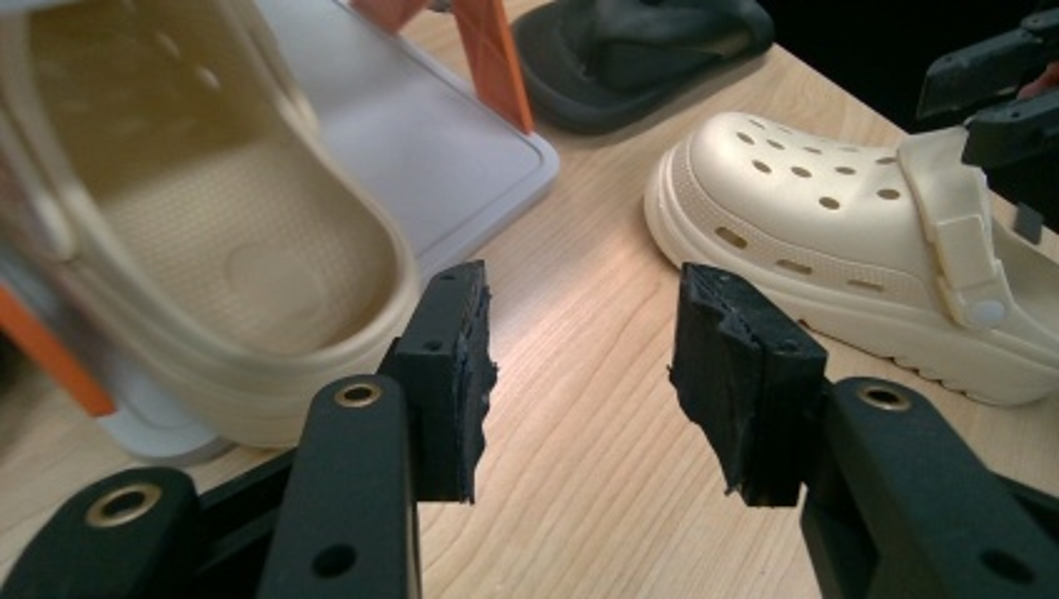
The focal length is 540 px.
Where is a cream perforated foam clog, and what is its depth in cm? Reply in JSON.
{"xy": [213, 235], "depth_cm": 18.8}
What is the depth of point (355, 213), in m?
0.187
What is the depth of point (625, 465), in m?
0.228
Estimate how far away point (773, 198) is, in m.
0.258
